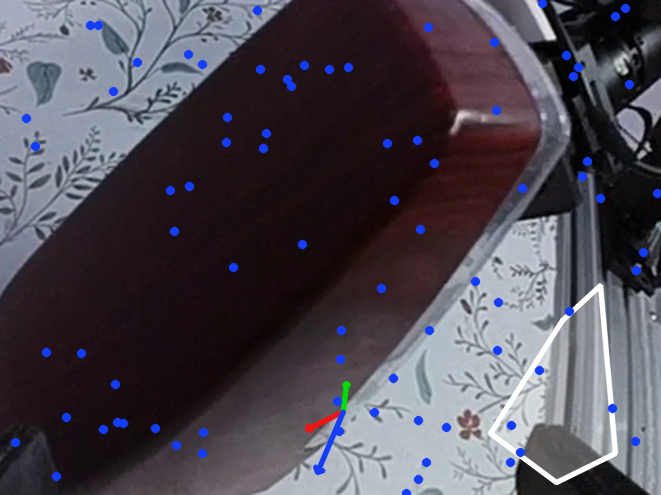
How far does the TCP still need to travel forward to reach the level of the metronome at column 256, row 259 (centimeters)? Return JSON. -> {"answer_cm": 1.7}
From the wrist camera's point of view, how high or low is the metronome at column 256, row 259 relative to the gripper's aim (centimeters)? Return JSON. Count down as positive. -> {"down_cm": -3.2}
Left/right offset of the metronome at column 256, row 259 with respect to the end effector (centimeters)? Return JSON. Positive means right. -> {"right_cm": -0.5}
